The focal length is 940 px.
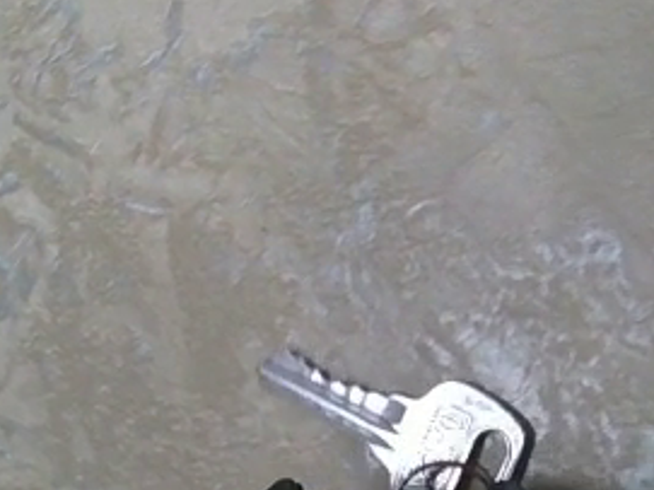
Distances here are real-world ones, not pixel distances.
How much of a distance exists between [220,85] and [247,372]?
5.7 cm

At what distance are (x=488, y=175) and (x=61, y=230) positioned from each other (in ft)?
0.33

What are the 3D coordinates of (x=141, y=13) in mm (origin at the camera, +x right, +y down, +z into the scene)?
(-38, -47, 207)

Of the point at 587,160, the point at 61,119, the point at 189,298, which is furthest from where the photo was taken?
the point at 61,119

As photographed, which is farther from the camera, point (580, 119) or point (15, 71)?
point (15, 71)

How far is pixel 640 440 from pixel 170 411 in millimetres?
94

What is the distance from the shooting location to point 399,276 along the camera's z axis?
6.45 inches

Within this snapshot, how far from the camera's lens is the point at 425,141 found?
0.542ft

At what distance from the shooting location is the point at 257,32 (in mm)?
189

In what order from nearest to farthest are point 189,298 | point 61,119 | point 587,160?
1. point 587,160
2. point 189,298
3. point 61,119

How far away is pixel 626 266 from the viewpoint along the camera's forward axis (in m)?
0.14

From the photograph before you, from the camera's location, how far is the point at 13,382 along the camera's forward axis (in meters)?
0.21

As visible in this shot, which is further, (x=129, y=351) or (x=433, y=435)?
(x=129, y=351)

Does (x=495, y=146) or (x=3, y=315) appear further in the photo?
(x=3, y=315)

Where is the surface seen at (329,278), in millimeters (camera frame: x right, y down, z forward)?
(1, 6, 172)

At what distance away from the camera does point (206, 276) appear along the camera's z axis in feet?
0.61

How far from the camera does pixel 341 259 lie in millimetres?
171

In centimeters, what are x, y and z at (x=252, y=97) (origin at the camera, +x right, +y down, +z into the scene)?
(-1.4, -2.8, 18.8)

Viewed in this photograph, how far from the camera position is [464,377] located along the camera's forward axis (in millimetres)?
154

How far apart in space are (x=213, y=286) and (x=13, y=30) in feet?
0.28

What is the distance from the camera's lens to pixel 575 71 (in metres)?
0.15

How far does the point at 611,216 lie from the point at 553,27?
33mm

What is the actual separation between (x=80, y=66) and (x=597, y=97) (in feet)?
0.38
